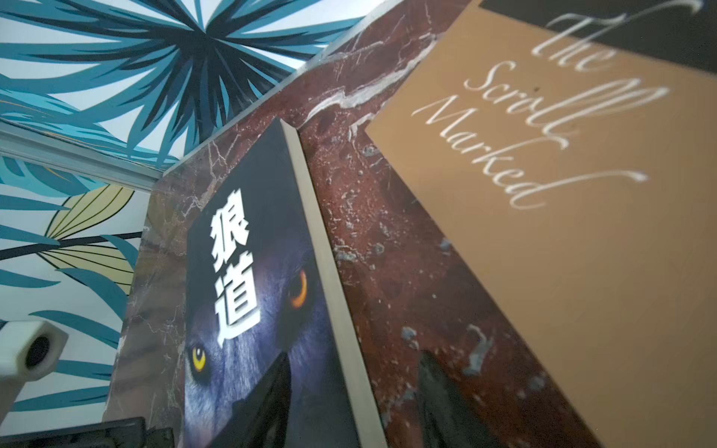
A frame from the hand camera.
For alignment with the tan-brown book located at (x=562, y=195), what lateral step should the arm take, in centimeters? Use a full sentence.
The side offset from the fingertips to the tan-brown book located at (x=562, y=195) works out to 5.4 centimetres to the right.
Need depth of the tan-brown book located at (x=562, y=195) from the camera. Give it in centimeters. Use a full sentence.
Along the camera's viewing axis, the tan-brown book located at (x=562, y=195) is 6.5 centimetres out.
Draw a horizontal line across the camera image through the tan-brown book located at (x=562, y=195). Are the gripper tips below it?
Yes.
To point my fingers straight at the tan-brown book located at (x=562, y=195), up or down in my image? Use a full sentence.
For the fingers to point right at the tan-brown book located at (x=562, y=195), the wrist-cam view says move up.
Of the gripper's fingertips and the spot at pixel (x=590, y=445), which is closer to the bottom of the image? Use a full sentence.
The spot at pixel (x=590, y=445) is nearer the bottom of the image than the gripper's fingertips.
